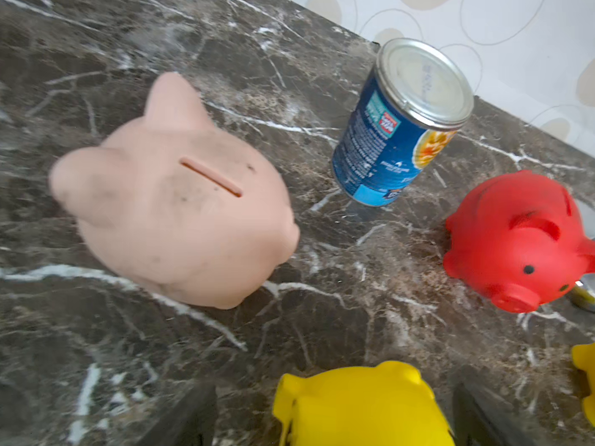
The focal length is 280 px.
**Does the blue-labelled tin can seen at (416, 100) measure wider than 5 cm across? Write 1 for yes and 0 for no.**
1

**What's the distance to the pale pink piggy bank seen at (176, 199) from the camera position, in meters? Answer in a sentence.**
The pale pink piggy bank seen at (176, 199) lies at roughly 0.131 m from the camera.

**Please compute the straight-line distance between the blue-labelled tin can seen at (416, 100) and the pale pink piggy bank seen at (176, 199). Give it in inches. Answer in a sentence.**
Between the blue-labelled tin can seen at (416, 100) and the pale pink piggy bank seen at (176, 199), the distance is 6.6 in.

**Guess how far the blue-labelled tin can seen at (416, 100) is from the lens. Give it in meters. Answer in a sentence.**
The blue-labelled tin can seen at (416, 100) lies at roughly 0.203 m from the camera.

